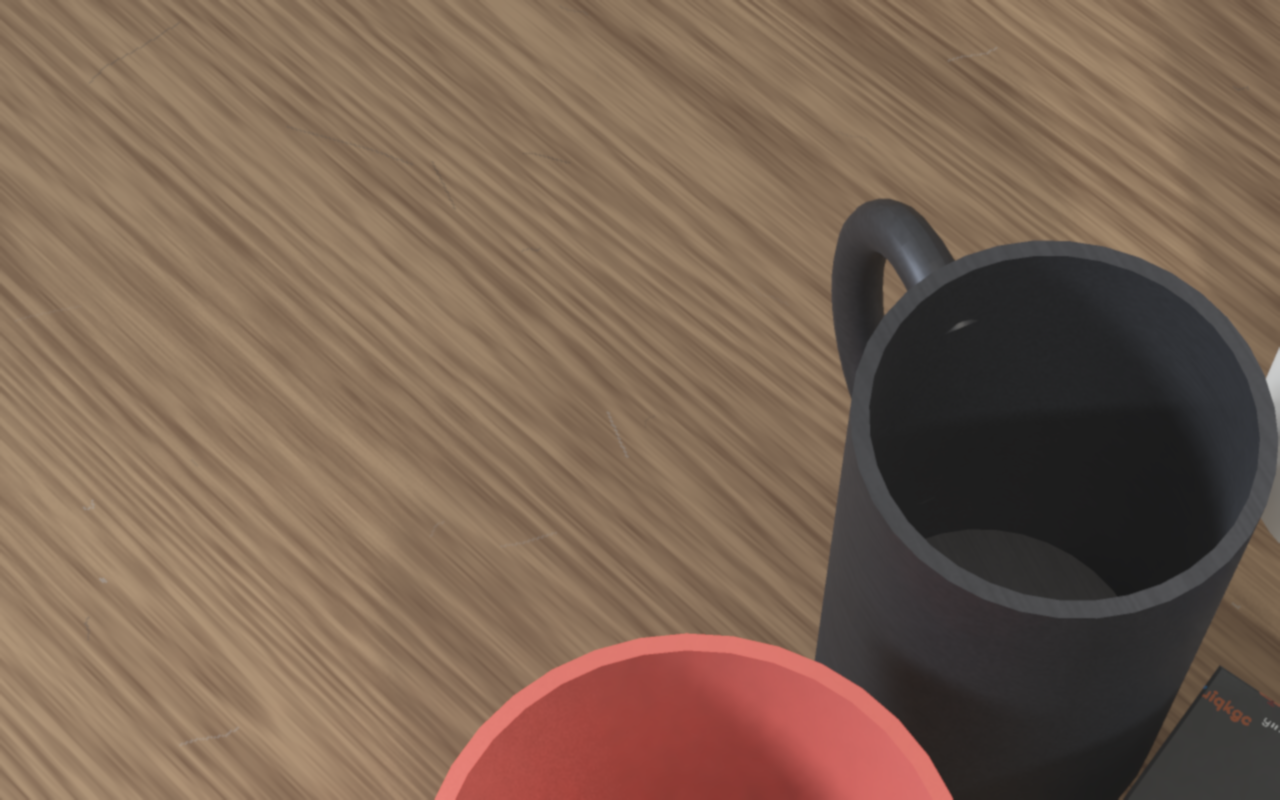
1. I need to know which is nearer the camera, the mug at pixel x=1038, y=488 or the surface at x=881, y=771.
Pretty sure it's the surface at x=881, y=771.
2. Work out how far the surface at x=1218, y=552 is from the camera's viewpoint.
The surface at x=1218, y=552 sits about 41.4 cm away.
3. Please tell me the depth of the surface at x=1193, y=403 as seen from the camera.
Around 45.4 cm.
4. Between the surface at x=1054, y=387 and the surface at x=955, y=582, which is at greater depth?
The surface at x=1054, y=387, it's more distant.
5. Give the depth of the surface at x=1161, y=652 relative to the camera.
The surface at x=1161, y=652 sits about 43.3 cm away.
